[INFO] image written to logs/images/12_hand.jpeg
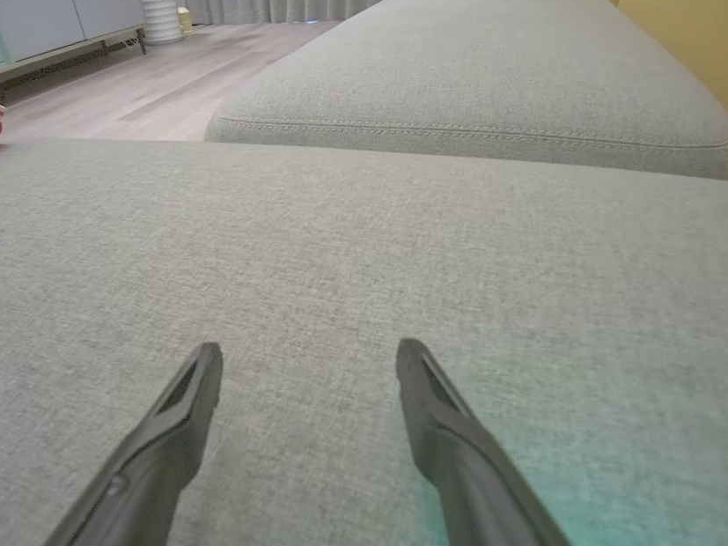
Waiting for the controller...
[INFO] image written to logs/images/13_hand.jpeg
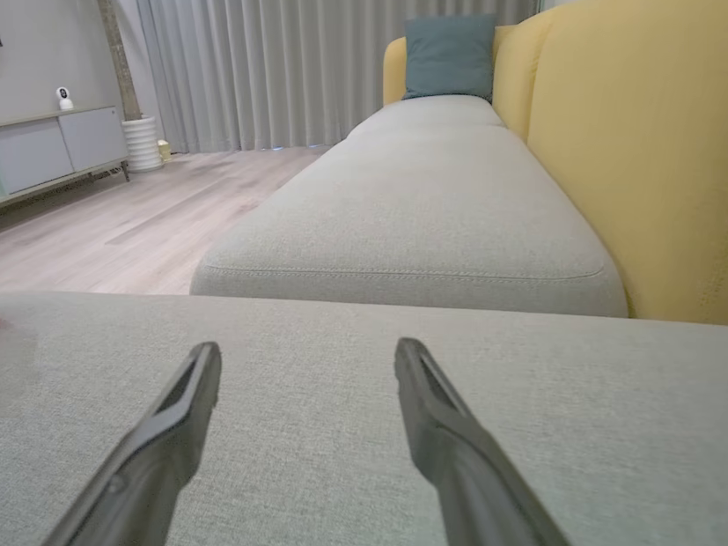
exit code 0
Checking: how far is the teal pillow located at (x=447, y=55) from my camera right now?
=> 249.7 centimeters
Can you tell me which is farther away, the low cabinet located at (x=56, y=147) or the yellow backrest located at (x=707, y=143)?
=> the low cabinet
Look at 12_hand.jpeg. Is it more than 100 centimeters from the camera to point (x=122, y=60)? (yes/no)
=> yes
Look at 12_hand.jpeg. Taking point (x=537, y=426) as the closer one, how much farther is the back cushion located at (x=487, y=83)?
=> 36.4 centimeters
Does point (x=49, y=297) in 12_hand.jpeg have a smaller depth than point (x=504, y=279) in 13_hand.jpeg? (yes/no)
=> yes
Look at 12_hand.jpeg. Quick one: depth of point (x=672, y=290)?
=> 14.9 centimeters
